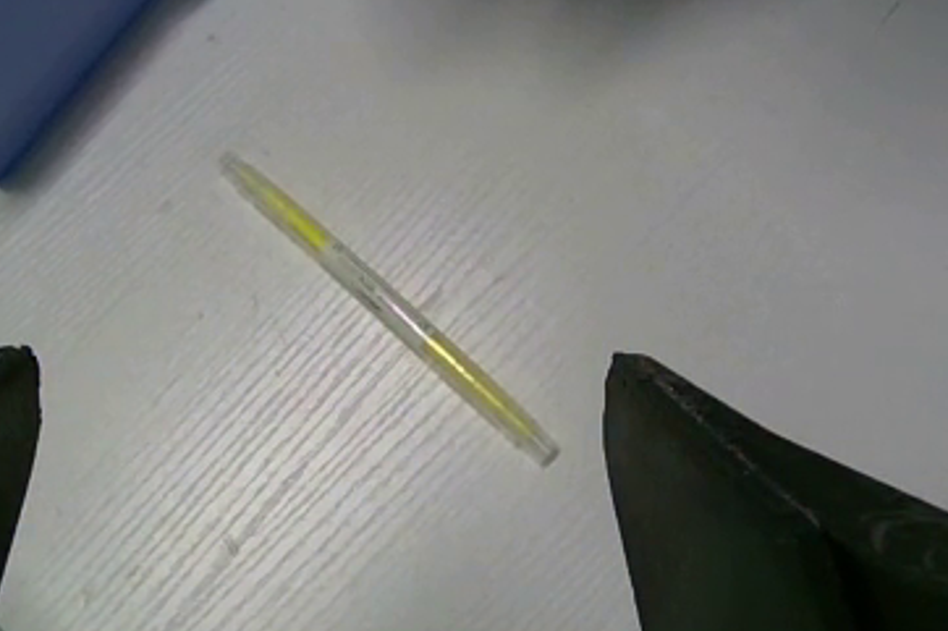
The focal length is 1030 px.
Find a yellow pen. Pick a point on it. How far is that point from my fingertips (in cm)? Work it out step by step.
Where the fingertips would meet: at (315, 377), depth ~ 14.9 cm
Yellow pen: at (386, 310), depth ~ 34.9 cm
Ahead = object depth - fingertip depth = 34.9 - 14.9 = 20.0 cm
Right of the fingertips ~ 1.7 cm
Down from the fingertips ~ 0.0 cm
Distance = sqrt(ahead**2 + right**2 + down**2) = sqrt(20.0**2 + 1.7**2 + 0.0**2) = 20.1 cm
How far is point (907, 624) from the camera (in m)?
0.066
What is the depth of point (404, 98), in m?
0.377
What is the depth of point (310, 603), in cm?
31.9
